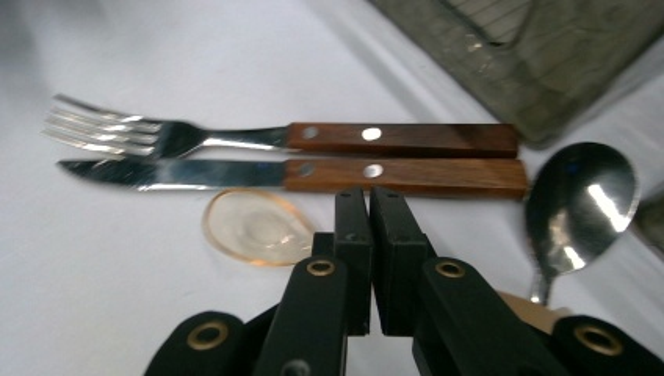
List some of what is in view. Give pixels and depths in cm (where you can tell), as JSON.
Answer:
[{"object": "white tabletop", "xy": [118, 298], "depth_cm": 13.1}, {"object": "wood-handled knife", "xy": [313, 173], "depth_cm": 13.8}, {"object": "grey bin", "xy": [541, 54], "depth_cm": 11.9}, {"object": "small clear plastic spoon", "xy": [256, 227]}, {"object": "metal spoon", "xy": [578, 204], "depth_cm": 11.9}]

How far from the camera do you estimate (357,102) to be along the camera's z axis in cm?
16.4

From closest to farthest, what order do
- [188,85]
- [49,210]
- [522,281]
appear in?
1. [522,281]
2. [49,210]
3. [188,85]

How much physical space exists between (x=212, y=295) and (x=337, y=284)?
84 mm

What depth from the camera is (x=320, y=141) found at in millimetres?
144

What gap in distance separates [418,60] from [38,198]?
191 mm

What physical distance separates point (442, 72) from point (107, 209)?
168mm

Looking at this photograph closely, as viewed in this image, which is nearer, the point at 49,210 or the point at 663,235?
the point at 663,235

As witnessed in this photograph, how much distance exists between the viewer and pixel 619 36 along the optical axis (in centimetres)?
9.7

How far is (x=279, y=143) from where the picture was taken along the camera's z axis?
14.9 cm

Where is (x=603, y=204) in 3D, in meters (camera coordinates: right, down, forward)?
(0.095, 0.006, 0.118)

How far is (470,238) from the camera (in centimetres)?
13.2

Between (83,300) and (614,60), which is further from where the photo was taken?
(83,300)

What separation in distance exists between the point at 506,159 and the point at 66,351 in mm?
185

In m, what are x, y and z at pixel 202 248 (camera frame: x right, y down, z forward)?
(-0.052, 0.024, 0.137)

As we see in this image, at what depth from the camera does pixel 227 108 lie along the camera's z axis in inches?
6.59

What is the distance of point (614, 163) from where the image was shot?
0.120 metres

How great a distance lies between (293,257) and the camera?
0.435 ft
